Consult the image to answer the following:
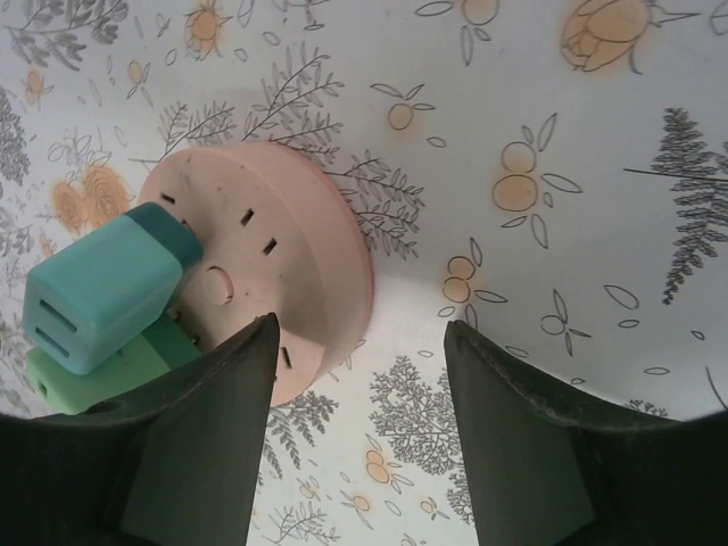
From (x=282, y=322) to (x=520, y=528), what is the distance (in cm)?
9.8

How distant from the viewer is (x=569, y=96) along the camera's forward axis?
116 mm

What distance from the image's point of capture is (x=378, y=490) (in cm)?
19.8

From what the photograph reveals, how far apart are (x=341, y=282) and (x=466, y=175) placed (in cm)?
5.2

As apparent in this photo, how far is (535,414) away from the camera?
0.235ft

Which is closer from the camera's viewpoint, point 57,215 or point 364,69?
point 364,69

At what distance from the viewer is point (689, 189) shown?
0.356 feet

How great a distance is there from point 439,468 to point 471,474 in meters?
0.07

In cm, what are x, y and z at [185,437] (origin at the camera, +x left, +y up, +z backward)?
(3.0, -2.8, -7.4)

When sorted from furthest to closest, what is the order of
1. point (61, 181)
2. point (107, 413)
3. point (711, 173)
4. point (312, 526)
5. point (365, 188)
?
point (61, 181)
point (312, 526)
point (365, 188)
point (711, 173)
point (107, 413)

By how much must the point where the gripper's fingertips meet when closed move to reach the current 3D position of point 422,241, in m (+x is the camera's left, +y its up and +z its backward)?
(-0.021, 0.029, -0.001)

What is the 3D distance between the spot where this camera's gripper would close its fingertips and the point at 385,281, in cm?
2.2

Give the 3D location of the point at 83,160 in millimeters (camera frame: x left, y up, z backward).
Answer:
(153, 60, -239)

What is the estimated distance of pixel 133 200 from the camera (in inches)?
8.92

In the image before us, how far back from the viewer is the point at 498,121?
0.13 m

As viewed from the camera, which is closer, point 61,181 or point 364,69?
point 364,69

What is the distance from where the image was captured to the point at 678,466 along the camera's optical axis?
1.71 inches

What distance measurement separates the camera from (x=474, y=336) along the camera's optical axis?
12.4 cm

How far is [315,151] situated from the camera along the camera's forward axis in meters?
0.16

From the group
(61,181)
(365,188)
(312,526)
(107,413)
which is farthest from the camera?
(61,181)

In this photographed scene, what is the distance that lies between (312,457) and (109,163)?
18.0 cm

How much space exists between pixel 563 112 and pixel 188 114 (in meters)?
0.15

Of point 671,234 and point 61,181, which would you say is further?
point 61,181

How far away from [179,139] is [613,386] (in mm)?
192

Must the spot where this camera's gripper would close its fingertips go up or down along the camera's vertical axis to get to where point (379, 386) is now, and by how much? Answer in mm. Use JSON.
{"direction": "down", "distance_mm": 27}

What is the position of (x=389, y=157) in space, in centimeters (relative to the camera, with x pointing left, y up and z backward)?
(-0.8, 3.7, -14.7)

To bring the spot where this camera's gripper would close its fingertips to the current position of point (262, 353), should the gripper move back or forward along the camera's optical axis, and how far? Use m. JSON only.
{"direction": "back", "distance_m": 0.023}
